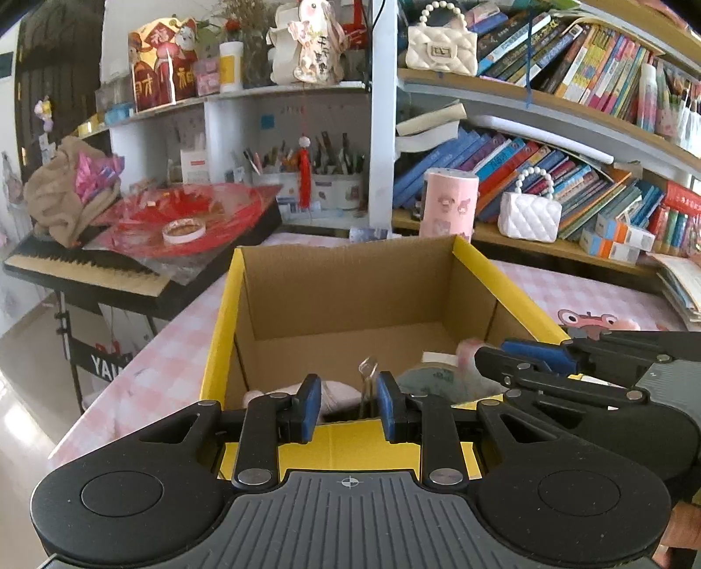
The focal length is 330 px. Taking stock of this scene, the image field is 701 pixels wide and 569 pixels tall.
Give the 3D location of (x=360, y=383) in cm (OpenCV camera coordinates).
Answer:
(0.8, 8.2, 32.0)

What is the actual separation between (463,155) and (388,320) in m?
0.403

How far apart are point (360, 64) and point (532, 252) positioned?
1.686 ft

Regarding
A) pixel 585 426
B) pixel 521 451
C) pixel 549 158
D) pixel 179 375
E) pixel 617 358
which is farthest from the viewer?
pixel 549 158

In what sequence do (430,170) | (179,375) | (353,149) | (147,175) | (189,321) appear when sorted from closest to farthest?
1. (179,375)
2. (189,321)
3. (430,170)
4. (353,149)
5. (147,175)

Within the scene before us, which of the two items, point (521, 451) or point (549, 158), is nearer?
point (521, 451)

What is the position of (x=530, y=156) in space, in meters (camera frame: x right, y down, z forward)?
(0.354, -0.290, 0.533)

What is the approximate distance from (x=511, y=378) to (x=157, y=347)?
377 millimetres

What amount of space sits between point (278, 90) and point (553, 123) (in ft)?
1.913

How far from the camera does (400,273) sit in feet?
1.145

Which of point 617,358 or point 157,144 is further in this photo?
point 157,144

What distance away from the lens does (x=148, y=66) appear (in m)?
0.496

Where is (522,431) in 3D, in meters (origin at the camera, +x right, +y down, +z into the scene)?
(0.048, 0.037, 0.078)

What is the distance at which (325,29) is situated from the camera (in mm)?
432

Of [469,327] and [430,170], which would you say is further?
[430,170]

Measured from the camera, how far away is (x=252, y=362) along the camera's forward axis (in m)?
0.310

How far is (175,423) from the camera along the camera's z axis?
0.078 meters

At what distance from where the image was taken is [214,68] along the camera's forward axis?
1.855 ft

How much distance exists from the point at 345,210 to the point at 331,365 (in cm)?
49.5

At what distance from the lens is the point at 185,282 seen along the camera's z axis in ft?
1.387

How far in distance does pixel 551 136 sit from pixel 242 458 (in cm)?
66.9

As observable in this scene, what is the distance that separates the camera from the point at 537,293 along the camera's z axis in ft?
1.565

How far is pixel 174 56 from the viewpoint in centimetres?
51.6
